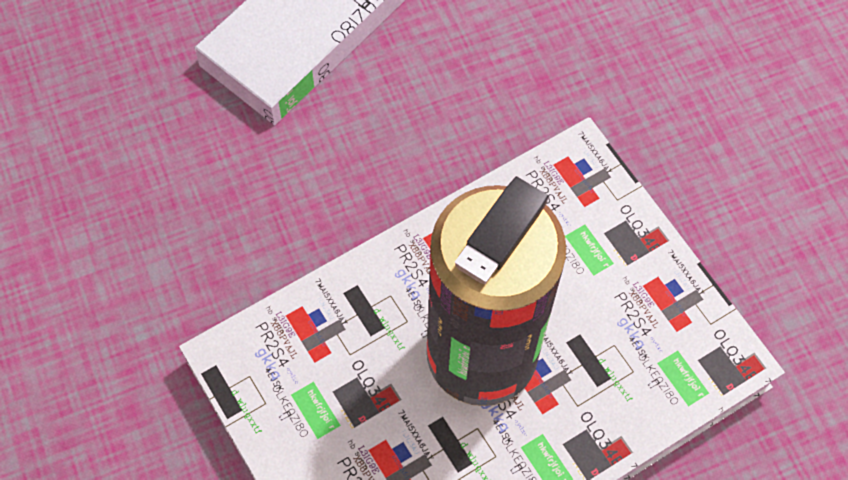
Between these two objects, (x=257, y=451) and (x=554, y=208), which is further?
(x=554, y=208)

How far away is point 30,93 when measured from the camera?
71.7 centimetres

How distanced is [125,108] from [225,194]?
0.251ft

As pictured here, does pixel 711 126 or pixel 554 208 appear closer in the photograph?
pixel 554 208

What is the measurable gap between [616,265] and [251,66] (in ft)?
0.719

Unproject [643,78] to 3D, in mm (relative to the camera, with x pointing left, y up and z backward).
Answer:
(-120, 88, -725)

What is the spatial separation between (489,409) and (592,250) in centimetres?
9.7

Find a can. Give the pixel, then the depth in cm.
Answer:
(495,313), 50.8 cm

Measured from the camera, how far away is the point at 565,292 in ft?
2.123

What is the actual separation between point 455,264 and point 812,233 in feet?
0.873

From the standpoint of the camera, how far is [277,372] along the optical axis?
629 millimetres

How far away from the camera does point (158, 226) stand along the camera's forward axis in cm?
68.6

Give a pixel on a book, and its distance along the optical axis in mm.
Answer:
(586, 396), 626 mm

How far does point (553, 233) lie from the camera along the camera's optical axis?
513 millimetres

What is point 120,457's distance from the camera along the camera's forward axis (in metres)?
0.636

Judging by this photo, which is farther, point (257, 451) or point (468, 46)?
point (468, 46)

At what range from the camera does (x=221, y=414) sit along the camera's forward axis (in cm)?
62.0

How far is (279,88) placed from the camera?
69.6 centimetres

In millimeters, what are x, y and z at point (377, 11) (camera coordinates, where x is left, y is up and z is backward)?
(25, 125, -722)
